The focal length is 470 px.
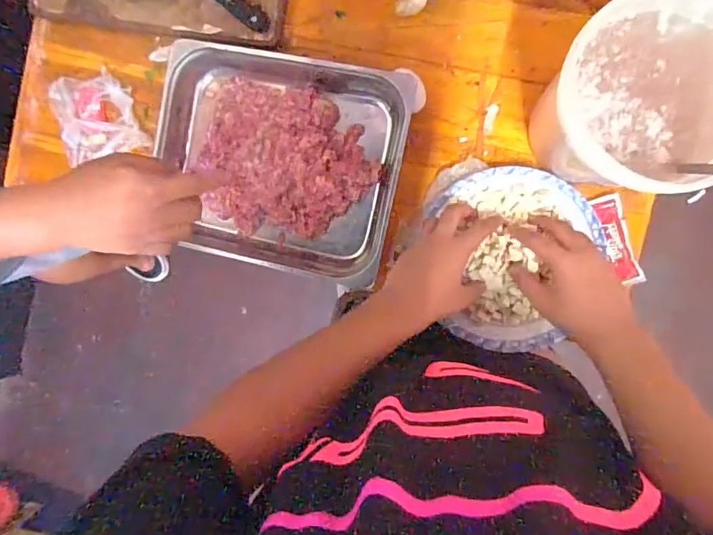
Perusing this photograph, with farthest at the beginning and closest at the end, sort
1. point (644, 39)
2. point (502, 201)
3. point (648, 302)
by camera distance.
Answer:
point (648, 302), point (502, 201), point (644, 39)

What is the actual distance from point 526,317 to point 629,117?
0.26m

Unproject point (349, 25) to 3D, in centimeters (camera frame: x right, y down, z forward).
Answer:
(-0.9, -31.3, 58.3)

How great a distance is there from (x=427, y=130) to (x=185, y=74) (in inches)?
12.50

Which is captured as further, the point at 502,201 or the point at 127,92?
the point at 127,92

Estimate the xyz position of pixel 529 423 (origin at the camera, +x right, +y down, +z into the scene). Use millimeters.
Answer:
(126, 112, 347)

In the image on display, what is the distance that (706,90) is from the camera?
39.6cm

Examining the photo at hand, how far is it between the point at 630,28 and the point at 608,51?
0.081 feet

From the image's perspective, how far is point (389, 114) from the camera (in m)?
0.58

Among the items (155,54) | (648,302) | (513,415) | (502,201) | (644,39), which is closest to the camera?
(513,415)

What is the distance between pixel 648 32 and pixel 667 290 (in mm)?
1250

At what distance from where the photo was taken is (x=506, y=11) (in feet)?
1.82

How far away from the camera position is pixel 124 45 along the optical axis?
0.62 m

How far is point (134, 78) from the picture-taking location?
631 millimetres

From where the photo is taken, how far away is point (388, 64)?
1.905ft

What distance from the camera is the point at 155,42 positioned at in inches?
24.26

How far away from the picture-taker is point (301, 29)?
1.924ft

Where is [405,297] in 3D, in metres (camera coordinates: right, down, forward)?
(0.051, 0.029, 0.489)

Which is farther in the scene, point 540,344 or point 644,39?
point 540,344

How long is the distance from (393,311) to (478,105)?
0.28 meters

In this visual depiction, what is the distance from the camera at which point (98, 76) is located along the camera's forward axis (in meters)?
0.63

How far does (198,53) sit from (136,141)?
0.528ft
